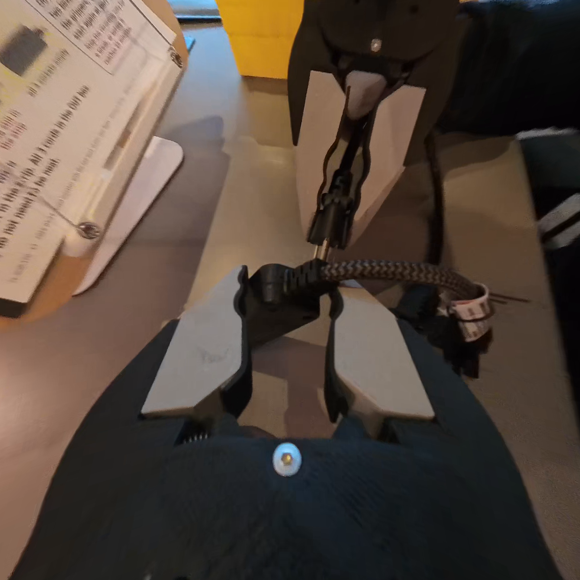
Report the depth value at point (x=145, y=433). -> I'd estimate 5.8 centimeters.
Report the depth value at point (x=364, y=358). -> I'd estimate 7.7 centimeters.
Report the depth value at point (x=277, y=46). -> I'd estimate 30.8 centimeters.
